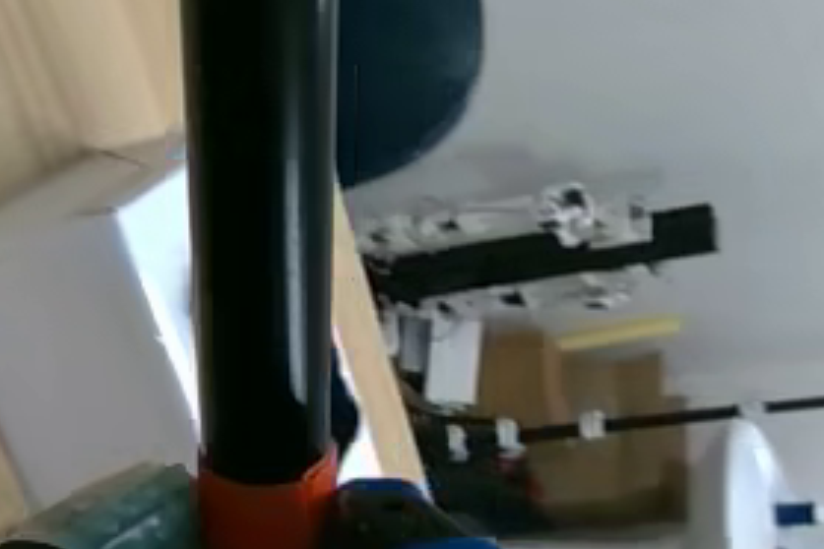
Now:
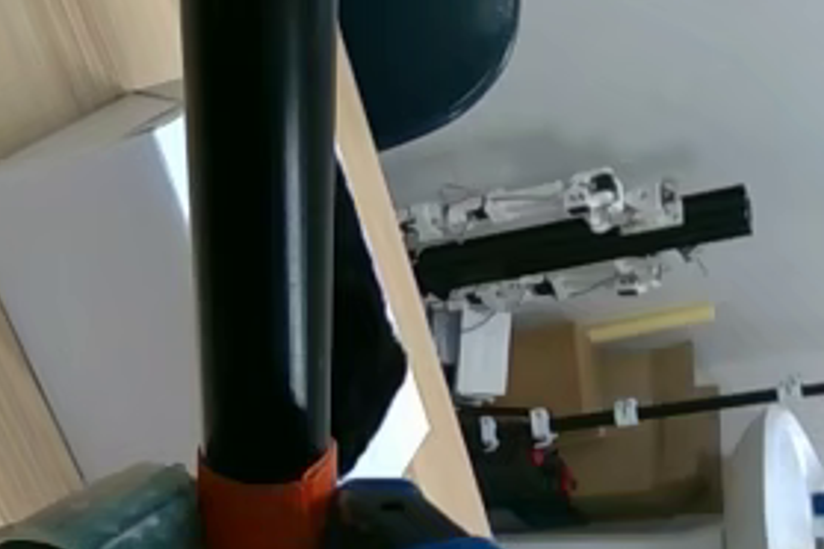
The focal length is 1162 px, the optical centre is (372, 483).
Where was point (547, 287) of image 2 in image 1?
[517, 298]
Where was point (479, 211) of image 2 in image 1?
[450, 222]
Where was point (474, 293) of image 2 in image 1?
[444, 302]
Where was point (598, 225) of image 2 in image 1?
[567, 239]
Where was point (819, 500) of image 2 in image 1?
[781, 511]
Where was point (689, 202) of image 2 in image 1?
[657, 218]
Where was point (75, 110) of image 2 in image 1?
[41, 172]
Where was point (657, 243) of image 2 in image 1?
[625, 258]
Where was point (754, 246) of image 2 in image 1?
[720, 262]
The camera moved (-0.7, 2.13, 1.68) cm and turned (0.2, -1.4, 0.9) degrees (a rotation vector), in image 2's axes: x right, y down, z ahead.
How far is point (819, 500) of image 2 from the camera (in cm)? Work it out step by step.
Same point in image 1: (781, 511)
Lens distortion: small
Corrected for the turn = (781, 511) rotated by (-0.2, 1.4, -0.9) degrees = (814, 509)
Disparity in y = 509 − 500 = 9 px, too small to triangulate
Depth ≈ 239.5 cm
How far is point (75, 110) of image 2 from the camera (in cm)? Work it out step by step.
Same point in image 1: (41, 172)
Lens distortion: small
Corrected for the turn = (41, 172) rotated by (-0.2, 1.4, -0.9) degrees = (67, 183)
Disparity in y = 183 − 110 = 73 px
Pixels from centre = 183 − 483 = -300 px
Depth = (focal length × move down − pixels from centre × move ahead) ÷ disparity = (1162 × 2.13 − (-300) × 1.68) ÷ 73 = (2475.06 − (-504)) ÷ 73 = 2979.06 ÷ 73 = 40.8 cm
